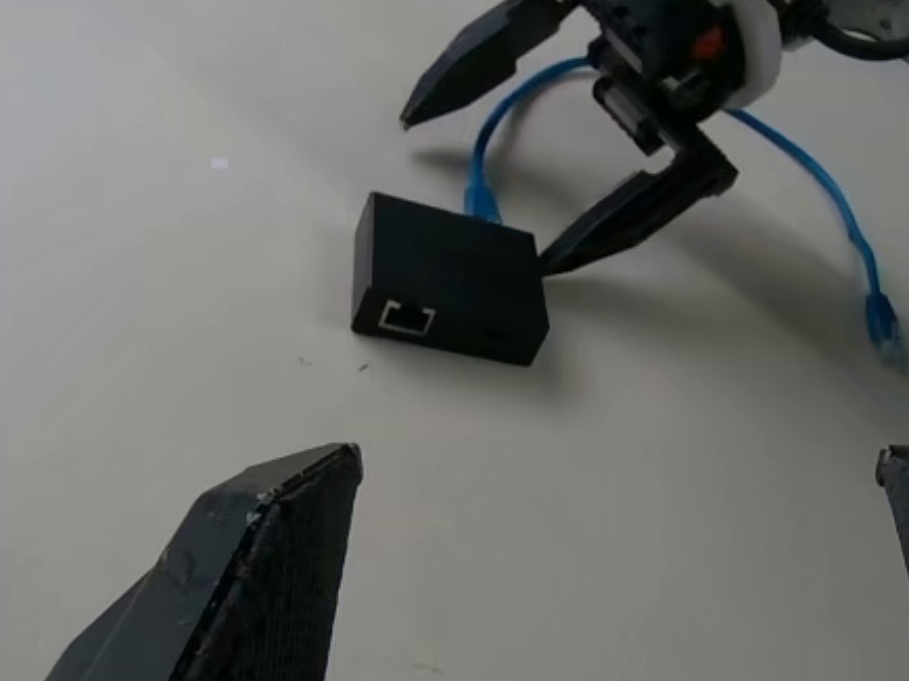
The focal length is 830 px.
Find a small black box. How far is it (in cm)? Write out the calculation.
Position in the image: (446, 280)
Edges: (355, 260), (544, 298)
Apparent span = √((544 − 355)² + (298 − 260)²) = 193 px
Actual span ≈ 5.9 cm
Depth = focal length × actual span ÷ apparent span = 830 × 5.9 ÷ 193 = 25.4 cm
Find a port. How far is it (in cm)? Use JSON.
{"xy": [412, 322], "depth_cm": 24.0}
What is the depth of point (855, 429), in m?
0.310
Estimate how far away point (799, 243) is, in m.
0.381
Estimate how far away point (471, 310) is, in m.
0.245
